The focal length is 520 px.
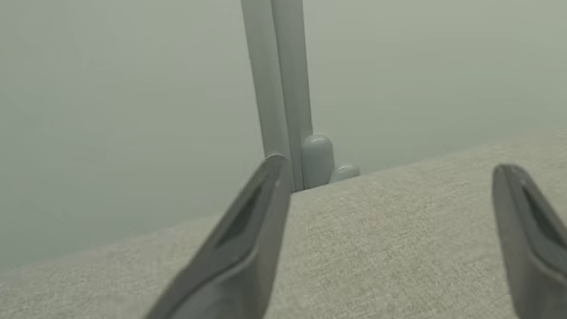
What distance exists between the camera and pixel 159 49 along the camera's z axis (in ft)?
1.783

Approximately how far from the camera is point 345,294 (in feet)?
0.762

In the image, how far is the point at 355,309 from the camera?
0.730 ft

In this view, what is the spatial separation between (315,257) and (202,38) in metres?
0.350

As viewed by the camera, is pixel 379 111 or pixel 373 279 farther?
pixel 379 111

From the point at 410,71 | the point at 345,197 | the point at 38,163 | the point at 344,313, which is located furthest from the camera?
the point at 410,71

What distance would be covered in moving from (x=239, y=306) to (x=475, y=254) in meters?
0.193

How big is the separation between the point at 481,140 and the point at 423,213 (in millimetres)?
498

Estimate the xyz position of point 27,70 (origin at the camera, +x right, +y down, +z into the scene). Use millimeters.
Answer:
(-235, -83, 520)

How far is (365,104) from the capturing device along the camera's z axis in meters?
0.651

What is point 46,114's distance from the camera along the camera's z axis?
542mm

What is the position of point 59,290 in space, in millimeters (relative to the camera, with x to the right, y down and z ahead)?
(-108, 64, 273)

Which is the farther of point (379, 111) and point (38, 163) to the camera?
point (379, 111)

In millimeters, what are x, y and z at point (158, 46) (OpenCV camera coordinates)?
(-122, -113, 541)

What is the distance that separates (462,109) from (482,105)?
0.111 ft

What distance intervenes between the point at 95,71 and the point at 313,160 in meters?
0.266

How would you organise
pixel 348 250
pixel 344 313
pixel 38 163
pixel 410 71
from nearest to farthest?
pixel 344 313, pixel 348 250, pixel 38 163, pixel 410 71

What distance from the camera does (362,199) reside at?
311 millimetres

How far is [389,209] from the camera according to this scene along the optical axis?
29.5 cm

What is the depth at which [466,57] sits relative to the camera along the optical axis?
25.96 inches

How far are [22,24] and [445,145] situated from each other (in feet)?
1.717

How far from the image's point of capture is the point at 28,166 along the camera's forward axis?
22.03 inches

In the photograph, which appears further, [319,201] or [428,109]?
[428,109]
